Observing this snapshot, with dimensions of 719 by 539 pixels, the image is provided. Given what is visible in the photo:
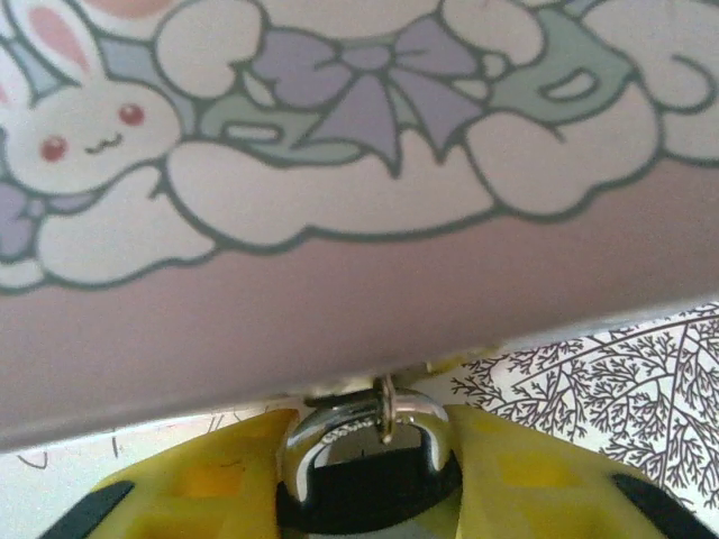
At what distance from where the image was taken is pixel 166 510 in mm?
59

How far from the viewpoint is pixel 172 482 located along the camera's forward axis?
0.065 meters

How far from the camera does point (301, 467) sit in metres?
0.076

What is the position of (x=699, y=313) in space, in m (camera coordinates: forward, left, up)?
(0.111, -0.086, -0.011)

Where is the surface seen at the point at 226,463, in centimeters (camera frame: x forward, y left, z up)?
(7.2, 2.3, -3.2)

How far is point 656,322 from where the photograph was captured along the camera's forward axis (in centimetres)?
10.9

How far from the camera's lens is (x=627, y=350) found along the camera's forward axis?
10.7cm

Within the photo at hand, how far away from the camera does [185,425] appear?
9.6cm

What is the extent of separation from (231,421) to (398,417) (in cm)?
4.2

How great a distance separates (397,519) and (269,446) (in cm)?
2.5

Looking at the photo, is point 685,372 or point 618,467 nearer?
point 618,467

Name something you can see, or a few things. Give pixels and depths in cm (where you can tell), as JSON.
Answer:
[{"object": "padlock", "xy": [372, 487], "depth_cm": 7.7}, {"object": "pale blue bunny tin", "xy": [336, 282]}]

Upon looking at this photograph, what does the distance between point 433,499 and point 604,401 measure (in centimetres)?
5.3

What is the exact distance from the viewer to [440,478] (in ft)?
0.258

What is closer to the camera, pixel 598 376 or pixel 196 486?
pixel 196 486

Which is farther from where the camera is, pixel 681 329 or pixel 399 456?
pixel 681 329

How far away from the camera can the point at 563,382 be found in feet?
0.340
